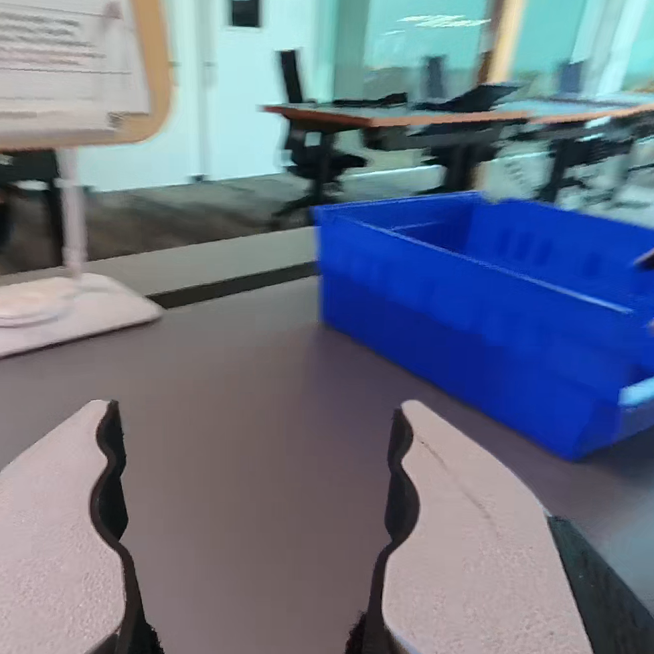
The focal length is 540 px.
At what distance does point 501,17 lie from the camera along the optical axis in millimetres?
4617

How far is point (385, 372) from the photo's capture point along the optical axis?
44.7 centimetres

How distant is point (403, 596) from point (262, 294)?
1.774 ft

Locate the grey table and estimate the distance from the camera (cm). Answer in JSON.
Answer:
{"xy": [242, 372], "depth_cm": 42.7}

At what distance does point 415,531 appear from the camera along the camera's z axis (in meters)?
0.083

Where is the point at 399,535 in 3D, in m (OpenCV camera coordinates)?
(0.013, 0.039, 0.095)

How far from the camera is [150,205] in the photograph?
4.364 metres

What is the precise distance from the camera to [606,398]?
32.2cm

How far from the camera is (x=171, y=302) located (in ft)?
1.828

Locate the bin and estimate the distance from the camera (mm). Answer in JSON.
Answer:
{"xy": [486, 316], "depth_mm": 375}

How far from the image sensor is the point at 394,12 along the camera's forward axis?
18.615 feet

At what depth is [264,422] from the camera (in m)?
0.360

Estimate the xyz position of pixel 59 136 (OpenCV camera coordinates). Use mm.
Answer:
(-215, -143, 446)
